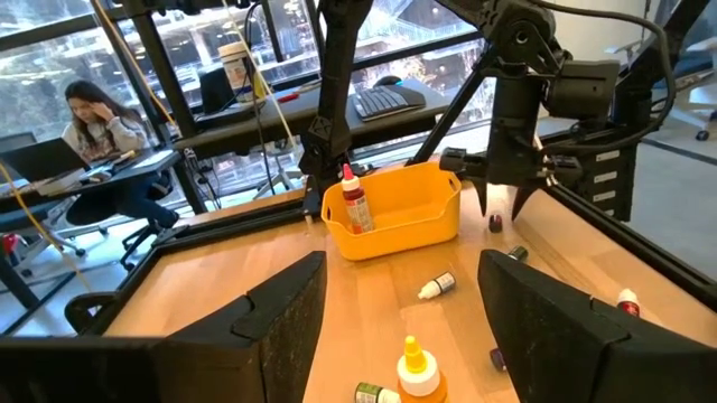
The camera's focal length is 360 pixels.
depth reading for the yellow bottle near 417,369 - 0.238 m
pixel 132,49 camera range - 2.824 m
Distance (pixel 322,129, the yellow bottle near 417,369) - 0.481 m
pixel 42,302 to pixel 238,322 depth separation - 2.319 m
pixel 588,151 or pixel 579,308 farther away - Pixel 588,151
